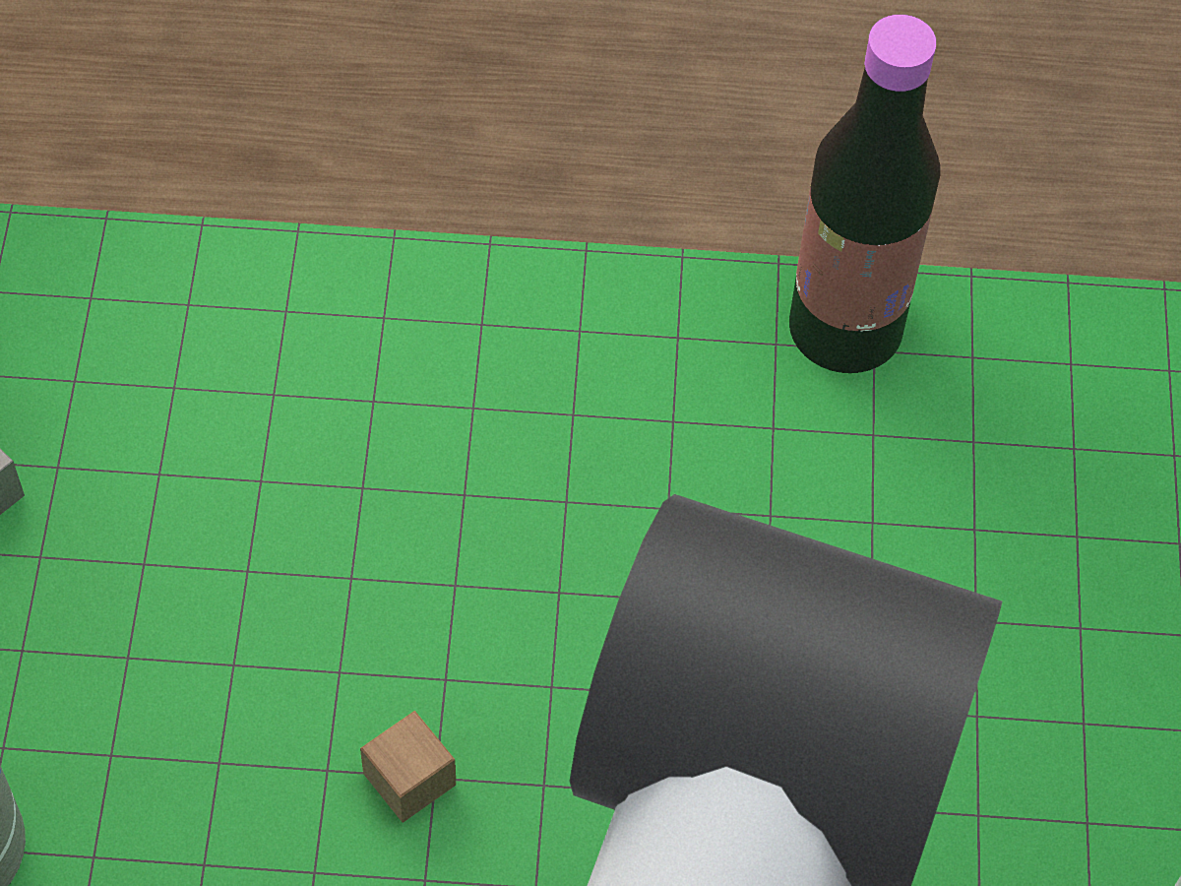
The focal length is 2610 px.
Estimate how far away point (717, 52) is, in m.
2.647
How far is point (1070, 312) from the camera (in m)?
1.372
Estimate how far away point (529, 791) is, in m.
1.227
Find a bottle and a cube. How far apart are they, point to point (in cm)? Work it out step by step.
Bottle: pixel (869, 209), depth ≈ 122.9 cm
Cube: pixel (408, 766), depth ≈ 119.8 cm
Difference across the image ≈ 33.6 cm
Depth difference = 122.9 - 119.8 = 3.1 cm
Total distance = √(difference across the image² + depth difference²) = √(33.6² + 3.1²) = 33.7 cm
